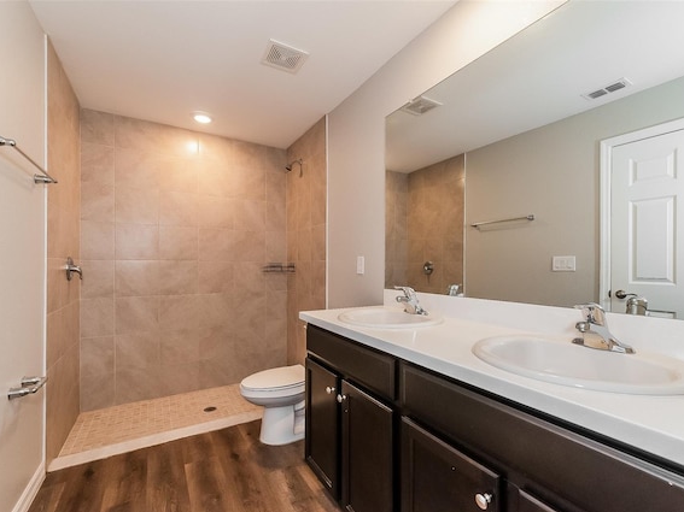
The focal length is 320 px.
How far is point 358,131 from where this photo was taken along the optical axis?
219 centimetres

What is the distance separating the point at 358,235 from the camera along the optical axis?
219cm

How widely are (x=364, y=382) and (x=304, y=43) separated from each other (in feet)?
5.75

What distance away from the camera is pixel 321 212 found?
268 centimetres

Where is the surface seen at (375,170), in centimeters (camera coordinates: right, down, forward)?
(22, -53, 202)

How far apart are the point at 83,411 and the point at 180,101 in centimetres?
244

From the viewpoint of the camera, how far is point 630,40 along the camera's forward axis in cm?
96

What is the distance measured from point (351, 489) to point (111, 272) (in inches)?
95.1

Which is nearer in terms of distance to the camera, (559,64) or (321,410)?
(559,64)

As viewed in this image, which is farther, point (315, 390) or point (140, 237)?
point (140, 237)

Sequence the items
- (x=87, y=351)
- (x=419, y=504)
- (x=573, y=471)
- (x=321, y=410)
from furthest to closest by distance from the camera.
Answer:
(x=87, y=351) > (x=321, y=410) > (x=419, y=504) > (x=573, y=471)

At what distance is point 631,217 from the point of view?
96 centimetres

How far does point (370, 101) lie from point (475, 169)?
37.1 inches

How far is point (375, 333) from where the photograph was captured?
1.25 metres

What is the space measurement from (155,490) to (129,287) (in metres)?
1.59

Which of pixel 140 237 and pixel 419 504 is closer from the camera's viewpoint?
pixel 419 504

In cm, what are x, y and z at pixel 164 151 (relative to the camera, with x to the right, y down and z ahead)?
(-150, -89, 282)

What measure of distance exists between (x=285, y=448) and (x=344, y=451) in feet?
2.71

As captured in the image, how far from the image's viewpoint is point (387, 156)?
1.91 metres

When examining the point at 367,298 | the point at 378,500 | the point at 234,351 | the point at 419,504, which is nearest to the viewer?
the point at 419,504

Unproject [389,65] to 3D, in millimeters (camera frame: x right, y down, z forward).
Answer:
(283, -1124, 1906)

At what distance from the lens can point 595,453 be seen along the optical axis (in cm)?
57

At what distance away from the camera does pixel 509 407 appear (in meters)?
0.73
